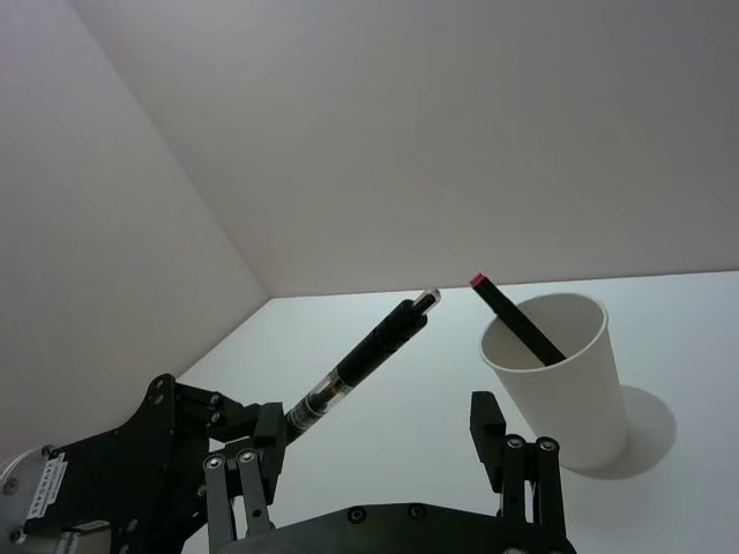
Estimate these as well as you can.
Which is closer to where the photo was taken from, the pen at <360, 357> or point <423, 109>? The pen at <360, 357>.
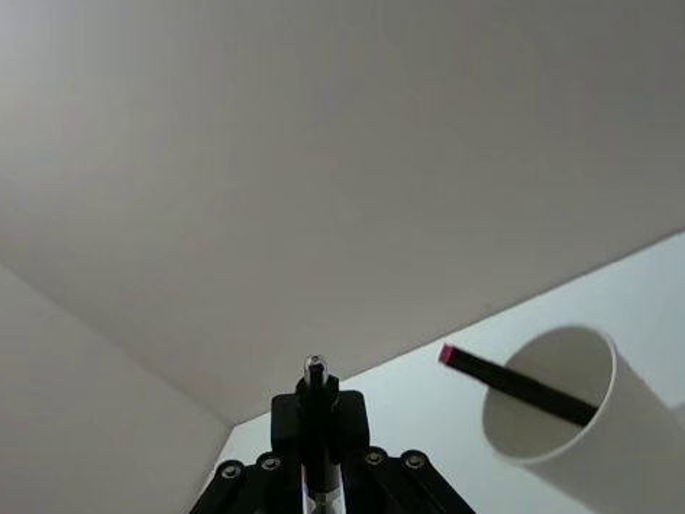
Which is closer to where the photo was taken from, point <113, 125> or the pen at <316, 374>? The pen at <316, 374>.
